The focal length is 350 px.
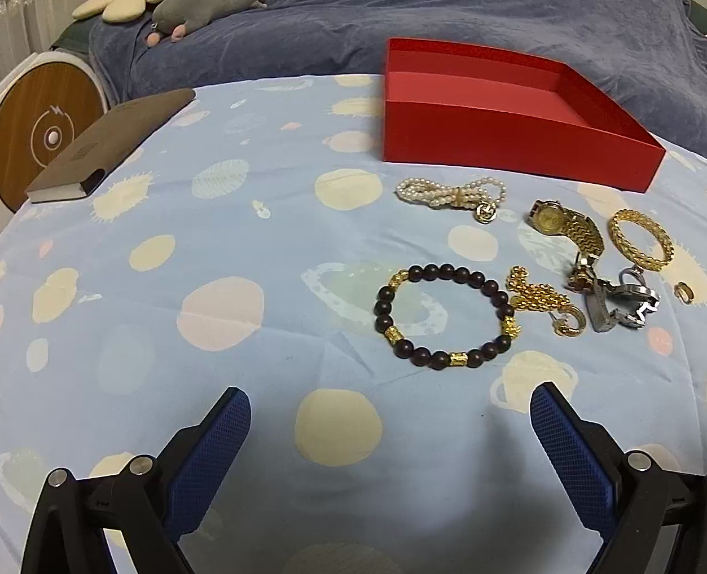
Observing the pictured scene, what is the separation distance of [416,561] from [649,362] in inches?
6.04

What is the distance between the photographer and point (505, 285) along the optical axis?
172 mm

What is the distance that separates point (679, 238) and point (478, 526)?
27.5cm

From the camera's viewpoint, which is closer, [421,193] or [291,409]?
[291,409]

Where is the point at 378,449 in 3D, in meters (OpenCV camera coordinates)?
(0.008, 0.063, 0.124)

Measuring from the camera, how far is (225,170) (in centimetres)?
25.2

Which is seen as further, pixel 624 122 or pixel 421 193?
pixel 624 122

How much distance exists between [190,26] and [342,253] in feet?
3.497

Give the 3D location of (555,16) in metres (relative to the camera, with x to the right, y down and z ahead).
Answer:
(0.630, -0.914, 0.748)

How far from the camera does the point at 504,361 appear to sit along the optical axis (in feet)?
0.473

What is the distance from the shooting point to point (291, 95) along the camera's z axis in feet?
1.128

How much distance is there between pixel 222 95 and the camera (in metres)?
0.373

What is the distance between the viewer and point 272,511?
11.0 cm

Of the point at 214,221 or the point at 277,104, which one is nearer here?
the point at 214,221

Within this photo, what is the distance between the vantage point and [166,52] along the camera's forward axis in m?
0.743

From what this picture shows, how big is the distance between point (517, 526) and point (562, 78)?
49.8 cm

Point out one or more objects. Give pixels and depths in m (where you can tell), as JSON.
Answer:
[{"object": "gold cuff bracelet", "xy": [642, 238]}, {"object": "gold chain", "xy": [537, 298]}, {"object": "silver watch", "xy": [620, 303], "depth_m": 0.159}, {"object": "brown notebook", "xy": [114, 145], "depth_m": 0.286}, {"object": "gold watch", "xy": [566, 225], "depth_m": 0.191}, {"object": "pearl bracelet", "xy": [450, 193]}]

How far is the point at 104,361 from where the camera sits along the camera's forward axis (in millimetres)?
153
